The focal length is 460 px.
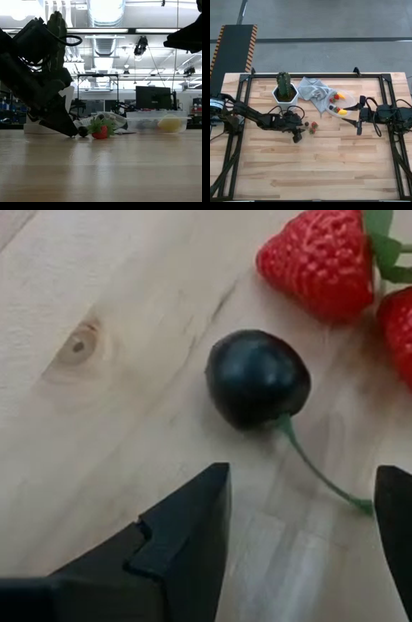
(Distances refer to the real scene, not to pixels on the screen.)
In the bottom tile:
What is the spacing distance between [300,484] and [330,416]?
24mm

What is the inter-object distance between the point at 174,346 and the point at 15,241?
6.3cm

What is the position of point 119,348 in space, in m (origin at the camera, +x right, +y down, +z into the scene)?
(-0.026, -0.020, 0.143)

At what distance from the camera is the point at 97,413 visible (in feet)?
0.446

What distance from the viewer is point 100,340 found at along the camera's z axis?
0.474 ft

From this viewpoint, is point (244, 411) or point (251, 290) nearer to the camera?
point (244, 411)

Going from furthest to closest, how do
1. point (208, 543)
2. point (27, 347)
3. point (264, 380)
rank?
point (27, 347) → point (264, 380) → point (208, 543)

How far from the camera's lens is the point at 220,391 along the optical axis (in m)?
0.120

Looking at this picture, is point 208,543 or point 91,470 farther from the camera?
point 91,470

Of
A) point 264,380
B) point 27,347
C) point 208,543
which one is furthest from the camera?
point 27,347

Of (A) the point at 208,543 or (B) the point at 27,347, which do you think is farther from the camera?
(B) the point at 27,347

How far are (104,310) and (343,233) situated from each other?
7.6 centimetres

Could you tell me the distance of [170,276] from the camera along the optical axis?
0.506 feet

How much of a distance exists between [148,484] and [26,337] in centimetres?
5.8

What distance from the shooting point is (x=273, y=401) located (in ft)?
0.386

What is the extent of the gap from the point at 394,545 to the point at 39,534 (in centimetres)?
8.6

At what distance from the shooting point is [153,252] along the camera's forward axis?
15.7cm

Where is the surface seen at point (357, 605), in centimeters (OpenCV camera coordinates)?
(4.0, 5.0, 11.9)

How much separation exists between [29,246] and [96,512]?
0.090m

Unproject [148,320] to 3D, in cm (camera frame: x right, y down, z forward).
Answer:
(-1.7, -3.0, 14.8)

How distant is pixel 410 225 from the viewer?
0.171 m

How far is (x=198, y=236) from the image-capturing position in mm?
161

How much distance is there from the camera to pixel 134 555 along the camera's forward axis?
6.5 cm
